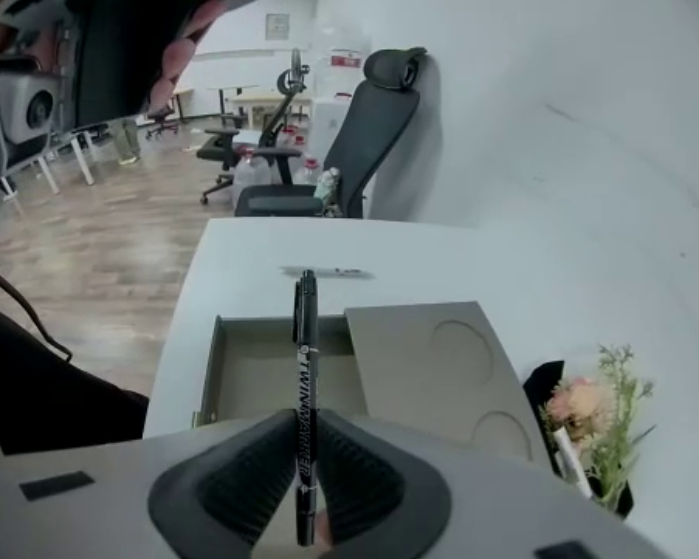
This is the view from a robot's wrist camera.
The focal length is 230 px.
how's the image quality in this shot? it's evenly lit and fairly clear up close, but a bit soft in the background, with wide-angle distortion.
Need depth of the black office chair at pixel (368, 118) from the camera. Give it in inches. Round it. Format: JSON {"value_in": 34}
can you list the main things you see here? there's a black marker in a gripper, another pen, an open box, a bunch of flowers, a white table and some office chairs.
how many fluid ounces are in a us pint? there are 16 us fluid ounces in a us pint.
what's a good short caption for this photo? gripper holding a marker over a desk
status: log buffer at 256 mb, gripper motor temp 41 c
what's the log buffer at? 256 mb
